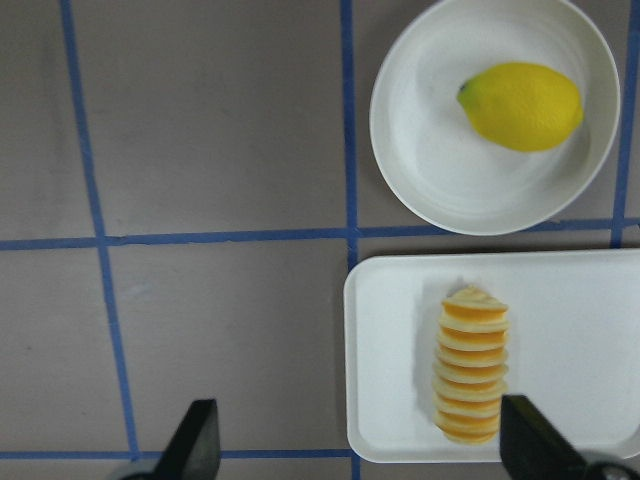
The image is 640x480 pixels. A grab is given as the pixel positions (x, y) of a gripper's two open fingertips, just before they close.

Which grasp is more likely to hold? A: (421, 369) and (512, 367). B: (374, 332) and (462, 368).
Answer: A

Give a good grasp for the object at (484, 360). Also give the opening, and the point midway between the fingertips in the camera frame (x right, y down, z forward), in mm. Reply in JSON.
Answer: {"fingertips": [[420, 363], [514, 361]], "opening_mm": 84, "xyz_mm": [127, 114, 418]}

